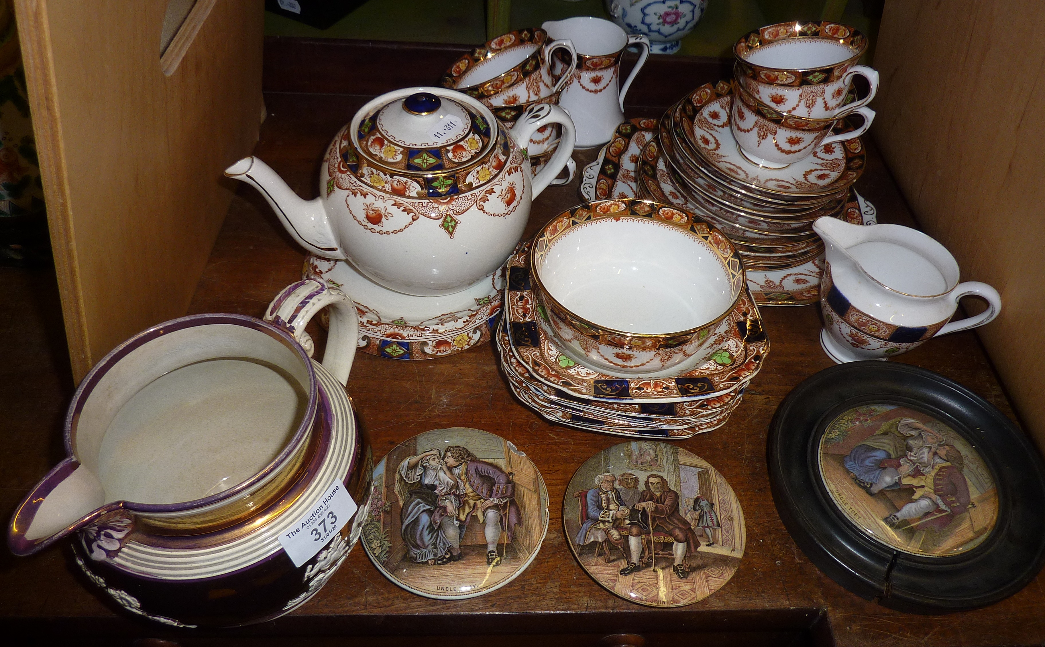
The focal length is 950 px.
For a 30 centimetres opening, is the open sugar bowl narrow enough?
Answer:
Yes.
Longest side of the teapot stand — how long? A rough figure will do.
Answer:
~14 centimetres.
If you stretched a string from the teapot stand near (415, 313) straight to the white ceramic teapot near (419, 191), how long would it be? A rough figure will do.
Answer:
~12 centimetres.
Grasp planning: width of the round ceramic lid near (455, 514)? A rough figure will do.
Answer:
~11 centimetres.
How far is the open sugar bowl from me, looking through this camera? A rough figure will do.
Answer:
~66 centimetres.
